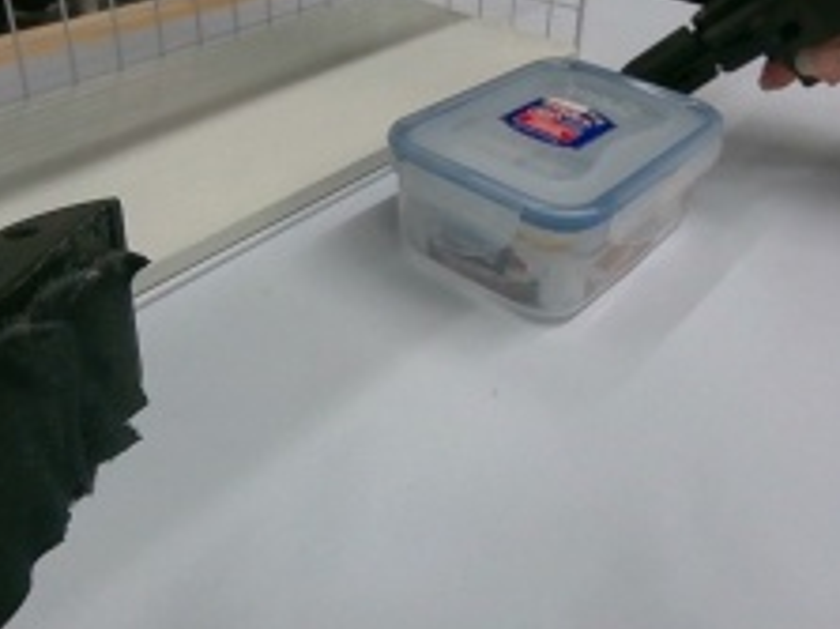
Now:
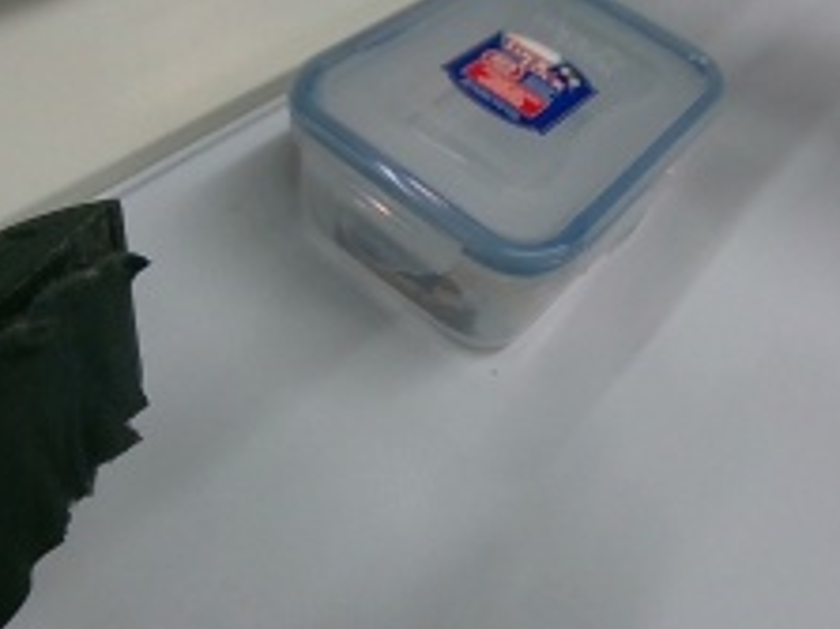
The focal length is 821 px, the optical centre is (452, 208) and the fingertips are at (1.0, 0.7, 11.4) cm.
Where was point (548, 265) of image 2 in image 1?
[586, 223]
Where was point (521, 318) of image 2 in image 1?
[579, 292]
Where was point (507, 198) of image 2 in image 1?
[553, 185]
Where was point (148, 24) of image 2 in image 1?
[199, 161]
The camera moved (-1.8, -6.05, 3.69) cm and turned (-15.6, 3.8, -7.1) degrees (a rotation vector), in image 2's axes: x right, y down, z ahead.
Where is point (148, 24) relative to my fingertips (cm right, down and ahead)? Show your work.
Match in image 1: (199, 161)
Lens distortion: small
Without the rotation = (199, 161) rotated by (15.6, -3.8, 7.1) degrees = (143, -115)
Shift in y = -115 − 24 = -139 px
Pixels from centre = -115 − 208 = -323 px
Depth = (focal length × move down − pixels from centre × move ahead) ÷ shift = (821 × (-6.05) − (-323) × 3.69) ÷ (-139) = (-4967.05 − (-1191.87)) ÷ (-139) = -3775.18 ÷ (-139) = 27.2 cm
Right of the camera = (x − centre x) × depth ÷ focal length = (148 − 452) × 27.2 ÷ 821 = -10.1 cm
Down from the camera = (y − centre y) × depth ÷ focal length = (24 − 208) × 27.2 ÷ 821 = -6.1 cm
Offset = (right, down, depth) − fingertips = (-10.1, -6.1, 27.2) − (1.0, 0.7, 11.4) = (-11.1, -6.8, 15.8) cm
Between the fingers? no
